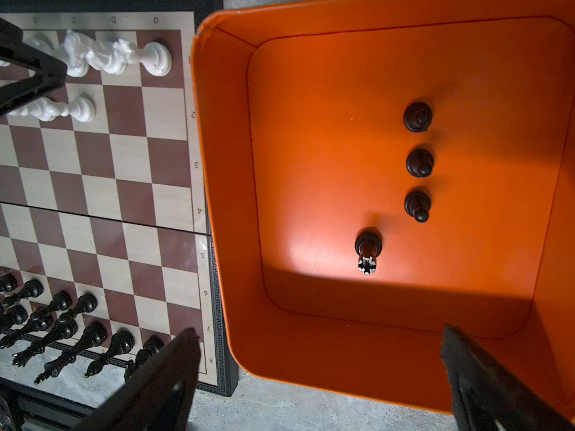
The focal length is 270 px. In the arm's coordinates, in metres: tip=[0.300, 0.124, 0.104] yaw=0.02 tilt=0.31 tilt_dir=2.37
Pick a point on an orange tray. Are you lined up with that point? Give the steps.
Orange tray: at (545, 63)
Where the gripper would land: (347, 234)
Error right in the picture ≈ 0.100 m
Error up in the picture ≈ 0.096 m
Picture right, in the arm's axes = (cos(yaw), sin(yaw)) = (cos(0.02), sin(0.02)) = (1.000, 0.020)
Picture up, in the arm's axes = (-sin(yaw), cos(yaw)) = (-0.020, 1.000)
Move = error right × picture right + error up × picture up = 0.100 × (1.000, 0.020) + 0.096 × (-0.020, 1.000) = (0.098, 0.098) m
Target = tip + move = (0.300, 0.124) + (0.098, 0.098) = (0.398, 0.222) m
Length of the move = √(0.098² + 0.098²) = 0.139 m
Lined up (within 0.02 m)? 0.139 ≥ 0.02, so no
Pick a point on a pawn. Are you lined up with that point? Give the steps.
Pawn: at (6, 283)
Where the gripper would land: (347, 234)
Error right in the picture ≈ -0.309 m
Error up in the picture ≈ -0.064 m
Picture right, in the arm's axes = (cos(yaw), sin(yaw)) = (cos(0.02), sin(0.02)) = (1.000, 0.020)
Picture up, in the arm's axes = (-sin(yaw), cos(yaw)) = (-0.020, 1.000)
Move = error right × picture right + error up × picture up = -0.309 × (1.000, 0.020) + (-0.064) × (-0.020, 1.000) = (-0.308, -0.070) m
Target = tip + move = (0.300, 0.124) + (-0.308, -0.070) = (-0.008, 0.054) m
Length of the move = √((-0.308)² + (-0.070)²) = 0.316 m
Lined up (within 0.02 m)? 0.316 ≥ 0.02, so no
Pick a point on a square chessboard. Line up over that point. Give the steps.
Square chessboard: at (72, 202)
Where the gripper would land: (347, 234)
Error right in the picture ≈ -0.216 m
Error up in the picture ≈ 0.012 m
Picture right, in the arm's axes = (cos(yaw), sin(yaw)) = (cos(0.02), sin(0.02)) = (1.000, 0.020)
Picture up, in the arm's axes = (-sin(yaw), cos(yaw)) = (-0.020, 1.000)
Move = error right × picture right + error up × picture up = -0.216 × (1.000, 0.020) + 0.012 × (-0.020, 1.000) = (-0.216, 0.008) m
Target = tip + move = (0.300, 0.124) + (-0.216, 0.008) = (0.084, 0.132) m
Length of the move = √((-0.216)² + 0.008²) = 0.216 m
Lined up before moving (within 0.02 m)? 0.216 ≥ 0.02, so no
